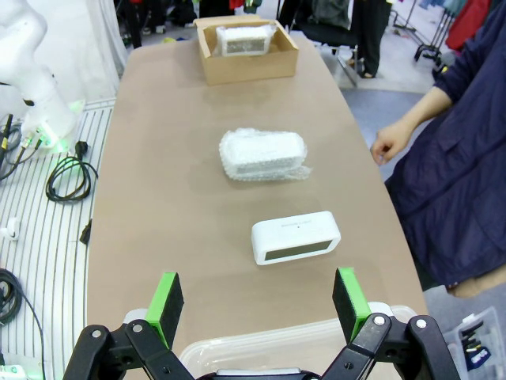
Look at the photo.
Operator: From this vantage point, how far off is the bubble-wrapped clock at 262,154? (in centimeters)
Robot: 49.6
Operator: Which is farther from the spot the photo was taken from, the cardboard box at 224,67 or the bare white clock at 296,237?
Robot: cardboard box
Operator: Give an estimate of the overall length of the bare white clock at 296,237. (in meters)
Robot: 0.136
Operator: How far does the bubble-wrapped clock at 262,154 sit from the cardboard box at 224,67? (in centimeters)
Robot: 31.8
